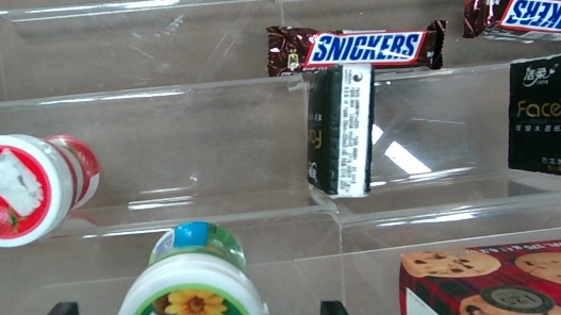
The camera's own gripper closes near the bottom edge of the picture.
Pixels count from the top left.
What about the similar red-lidded bottle, within 20 centimetres of the jaw tips? Answer yes or no.
Answer:
Yes
